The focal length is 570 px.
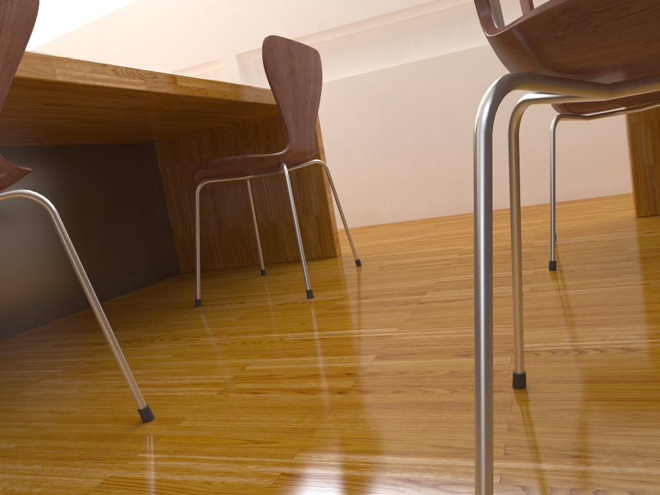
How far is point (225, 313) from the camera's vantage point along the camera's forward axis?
1.51 meters

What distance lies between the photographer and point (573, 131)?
2657mm

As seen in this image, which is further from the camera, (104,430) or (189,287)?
(189,287)

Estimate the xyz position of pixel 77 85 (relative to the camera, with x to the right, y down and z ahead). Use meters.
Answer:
(-0.48, -0.31, 1.08)

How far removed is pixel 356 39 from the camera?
3.16m

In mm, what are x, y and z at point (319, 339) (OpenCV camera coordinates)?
(-21, 182, 1124)

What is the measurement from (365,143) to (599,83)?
2612 mm

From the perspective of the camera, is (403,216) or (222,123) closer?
(222,123)

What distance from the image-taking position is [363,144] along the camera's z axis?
3034 mm

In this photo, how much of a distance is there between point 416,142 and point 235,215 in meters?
1.12

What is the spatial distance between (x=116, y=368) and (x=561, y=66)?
1.03m

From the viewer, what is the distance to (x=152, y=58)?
3.41 metres

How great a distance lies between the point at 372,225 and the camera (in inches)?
121

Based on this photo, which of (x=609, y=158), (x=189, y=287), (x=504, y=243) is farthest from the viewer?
(x=609, y=158)

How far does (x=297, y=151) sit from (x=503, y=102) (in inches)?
59.3

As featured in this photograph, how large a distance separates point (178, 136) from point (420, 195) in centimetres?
130

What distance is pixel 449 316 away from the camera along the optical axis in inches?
44.6

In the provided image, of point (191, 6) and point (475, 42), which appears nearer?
point (475, 42)

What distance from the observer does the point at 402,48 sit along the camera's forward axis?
10.1ft

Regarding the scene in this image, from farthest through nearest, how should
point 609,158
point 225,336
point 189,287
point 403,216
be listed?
point 403,216 > point 609,158 > point 189,287 > point 225,336

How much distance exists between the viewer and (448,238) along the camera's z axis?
2.17 meters

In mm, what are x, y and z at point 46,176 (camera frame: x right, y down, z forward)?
(-921, -229, 1858)

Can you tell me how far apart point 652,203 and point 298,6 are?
2.02m
